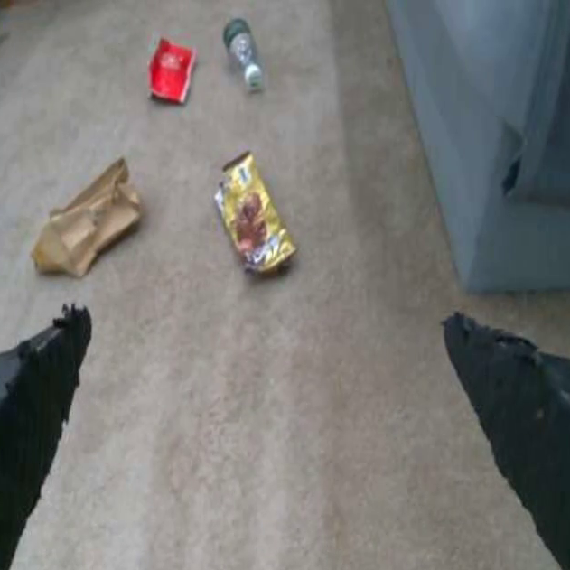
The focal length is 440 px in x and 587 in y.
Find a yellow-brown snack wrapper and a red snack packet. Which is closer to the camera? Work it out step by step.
Yellow-brown snack wrapper: pixel (256, 228), depth ≈ 63.8 cm
Red snack packet: pixel (172, 64), depth ≈ 93.6 cm
Compare the depths: 63.8 < 93.6
Closer: yellow-brown snack wrapper
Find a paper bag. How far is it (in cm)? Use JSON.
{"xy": [79, 231], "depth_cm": 66.3}
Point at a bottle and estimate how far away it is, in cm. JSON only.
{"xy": [238, 39], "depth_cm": 89.6}
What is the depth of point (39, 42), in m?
1.262
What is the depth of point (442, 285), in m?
0.539
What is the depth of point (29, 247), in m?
0.733
